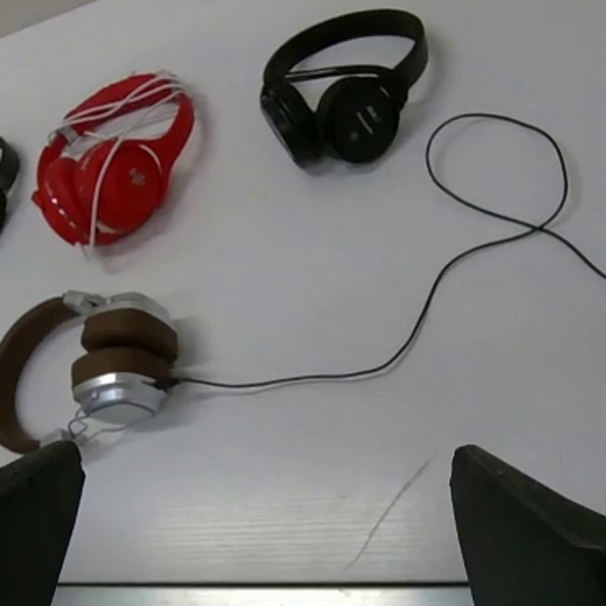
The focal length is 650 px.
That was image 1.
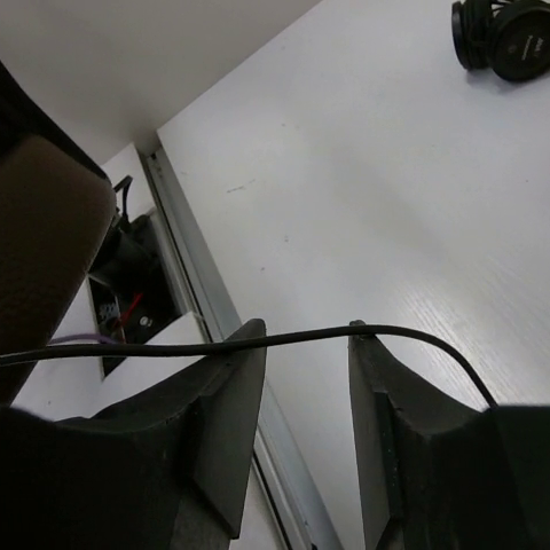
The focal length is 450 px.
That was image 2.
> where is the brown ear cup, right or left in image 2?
left
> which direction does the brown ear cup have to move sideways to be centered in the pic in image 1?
right
